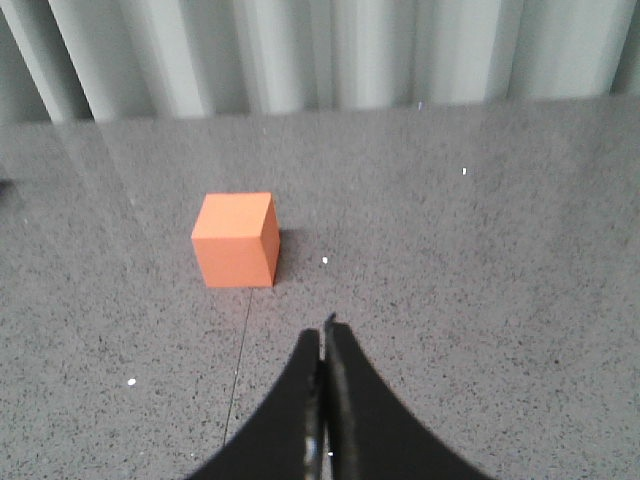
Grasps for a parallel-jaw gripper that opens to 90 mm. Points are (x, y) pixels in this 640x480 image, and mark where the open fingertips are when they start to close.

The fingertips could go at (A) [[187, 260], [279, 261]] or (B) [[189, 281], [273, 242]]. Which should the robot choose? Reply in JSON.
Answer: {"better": "A", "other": "finger_hits_object"}

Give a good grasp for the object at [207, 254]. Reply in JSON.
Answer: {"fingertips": [[188, 254], [284, 244]]}

